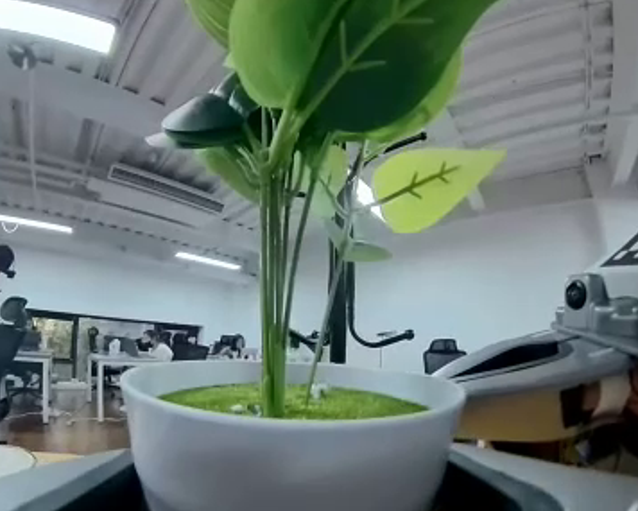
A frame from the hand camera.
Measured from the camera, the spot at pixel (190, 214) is 334.0 centimetres away.
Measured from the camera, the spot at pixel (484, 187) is 331.4 centimetres away.
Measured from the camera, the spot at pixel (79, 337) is 364.7 centimetres away.
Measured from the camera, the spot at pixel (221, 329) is 510.6 centimetres away.
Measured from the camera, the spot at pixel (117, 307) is 412.0 centimetres away.
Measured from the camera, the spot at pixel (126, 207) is 301.7 centimetres away.
